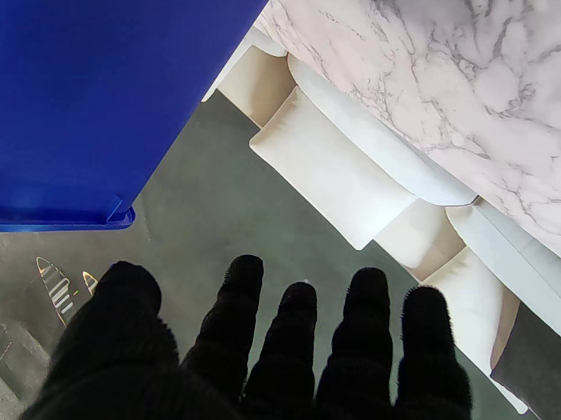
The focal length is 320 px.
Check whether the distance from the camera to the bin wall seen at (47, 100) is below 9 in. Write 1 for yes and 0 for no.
1
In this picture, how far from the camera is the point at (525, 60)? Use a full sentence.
The z-distance from the camera to the point at (525, 60) is 7.7 in.
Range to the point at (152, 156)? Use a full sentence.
In camera coordinates, the point at (152, 156) has a depth of 8.2 in.
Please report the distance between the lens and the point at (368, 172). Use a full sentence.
The point at (368, 172) has a depth from the camera of 24.2 in.
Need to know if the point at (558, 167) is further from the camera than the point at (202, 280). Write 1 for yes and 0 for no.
0
